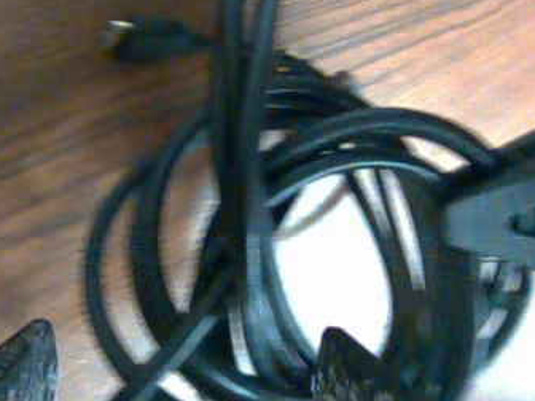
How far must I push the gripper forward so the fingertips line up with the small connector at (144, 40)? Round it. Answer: 0.10 m
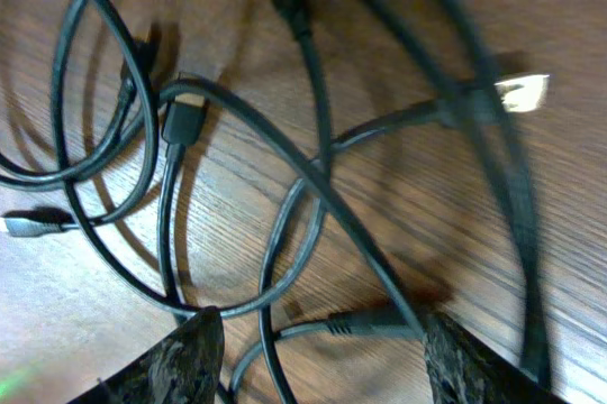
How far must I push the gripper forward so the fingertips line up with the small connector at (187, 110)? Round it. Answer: 0.09 m
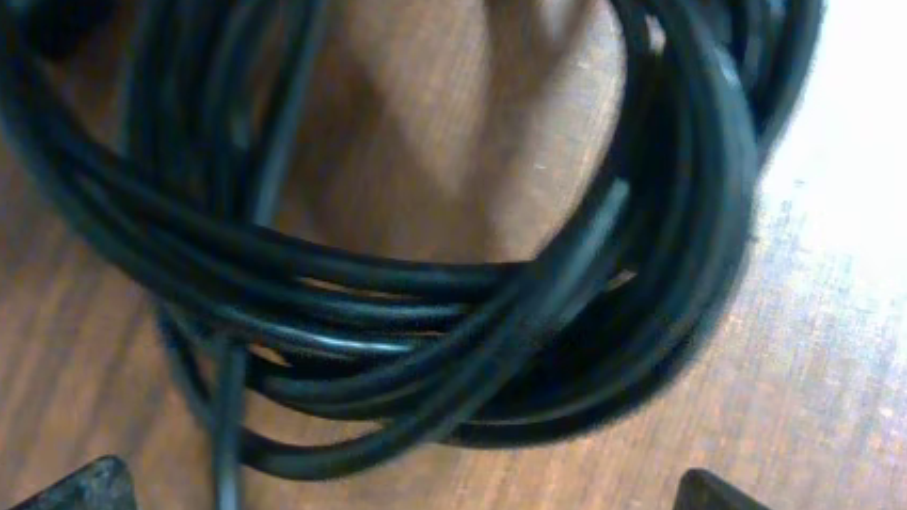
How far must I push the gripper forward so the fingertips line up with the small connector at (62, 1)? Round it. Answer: 0.08 m
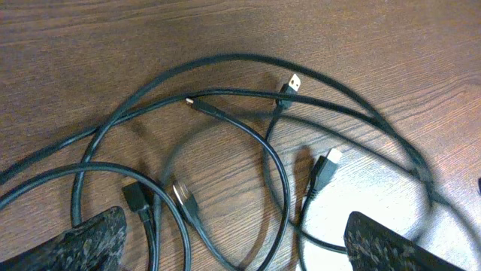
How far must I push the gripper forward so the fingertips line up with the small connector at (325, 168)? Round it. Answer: 0.12 m
